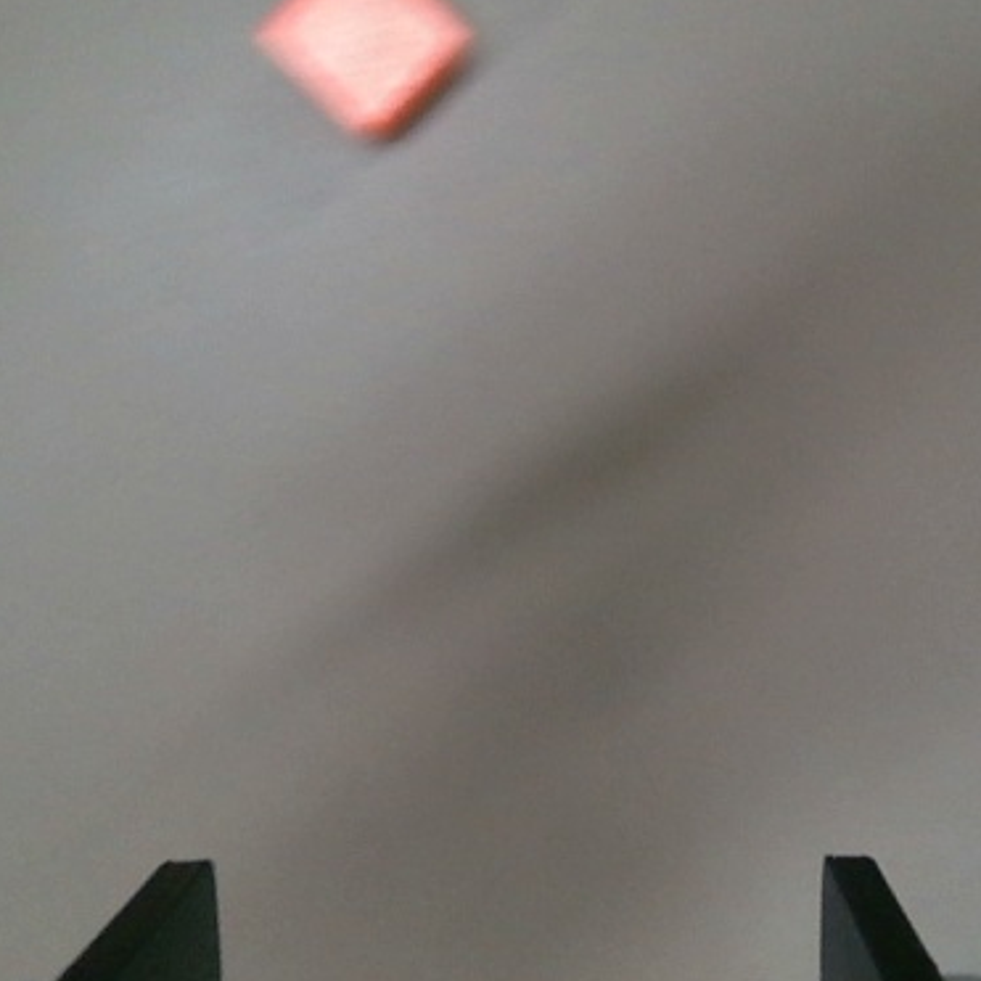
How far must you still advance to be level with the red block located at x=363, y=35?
approx. 0.226 meters
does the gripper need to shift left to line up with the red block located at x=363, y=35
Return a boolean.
true
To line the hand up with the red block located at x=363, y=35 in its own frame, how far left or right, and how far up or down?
left 0.072 meters / up 0.209 meters
